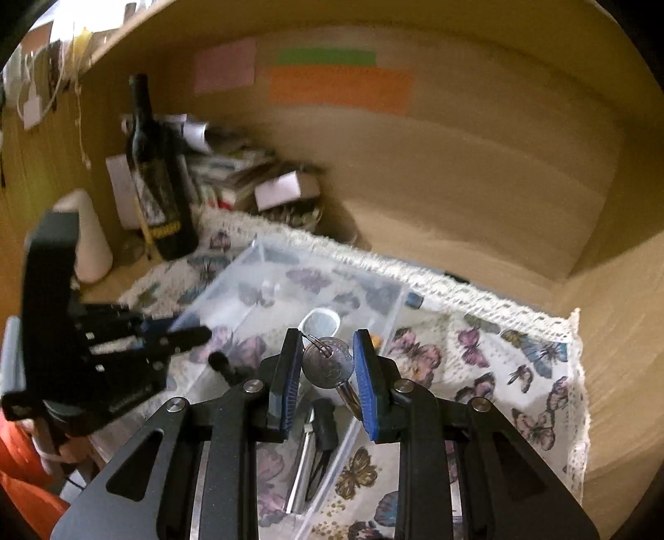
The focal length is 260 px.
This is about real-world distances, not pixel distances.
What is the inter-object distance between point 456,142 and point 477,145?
0.093 feet

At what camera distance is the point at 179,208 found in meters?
0.317

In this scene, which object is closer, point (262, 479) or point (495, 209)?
point (262, 479)

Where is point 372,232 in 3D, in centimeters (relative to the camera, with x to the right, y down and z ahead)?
(7.3, -6.8, 39.4)

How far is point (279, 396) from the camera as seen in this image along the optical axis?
7.5 centimetres

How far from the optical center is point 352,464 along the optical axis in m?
0.168

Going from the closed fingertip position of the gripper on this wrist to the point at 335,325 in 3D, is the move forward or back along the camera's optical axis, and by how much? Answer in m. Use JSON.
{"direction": "forward", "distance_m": 0.101}

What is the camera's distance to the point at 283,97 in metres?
0.310

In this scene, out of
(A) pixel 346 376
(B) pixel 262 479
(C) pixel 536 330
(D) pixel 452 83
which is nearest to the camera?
(A) pixel 346 376

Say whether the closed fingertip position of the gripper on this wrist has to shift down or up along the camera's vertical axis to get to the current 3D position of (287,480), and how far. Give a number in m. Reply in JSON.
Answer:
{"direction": "down", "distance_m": 0.126}

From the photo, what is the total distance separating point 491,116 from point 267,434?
14.01 inches

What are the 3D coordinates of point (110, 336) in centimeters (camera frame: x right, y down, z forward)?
(-16.3, 4.6, 13.9)

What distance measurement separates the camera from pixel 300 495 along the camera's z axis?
0.468 feet

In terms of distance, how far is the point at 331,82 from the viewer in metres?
0.272

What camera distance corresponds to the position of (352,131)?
12.19 inches

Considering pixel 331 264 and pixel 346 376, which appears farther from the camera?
pixel 331 264

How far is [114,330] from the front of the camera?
5.60 inches

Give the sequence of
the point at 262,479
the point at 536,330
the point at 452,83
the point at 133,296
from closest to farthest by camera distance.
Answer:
1. the point at 262,479
2. the point at 452,83
3. the point at 536,330
4. the point at 133,296

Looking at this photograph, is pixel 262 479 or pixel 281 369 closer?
pixel 281 369

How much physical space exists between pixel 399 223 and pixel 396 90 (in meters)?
0.194

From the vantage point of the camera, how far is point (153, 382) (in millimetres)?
115

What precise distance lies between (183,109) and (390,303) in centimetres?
52.2

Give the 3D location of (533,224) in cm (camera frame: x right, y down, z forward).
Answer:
(28.8, -7.1, 26.4)

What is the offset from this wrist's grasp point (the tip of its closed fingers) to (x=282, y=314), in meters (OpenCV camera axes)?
(-0.049, 0.006, 0.152)

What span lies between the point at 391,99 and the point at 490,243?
0.240 meters

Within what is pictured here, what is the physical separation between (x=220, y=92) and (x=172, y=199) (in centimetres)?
21.5

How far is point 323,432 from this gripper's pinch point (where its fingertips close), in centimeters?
9.8
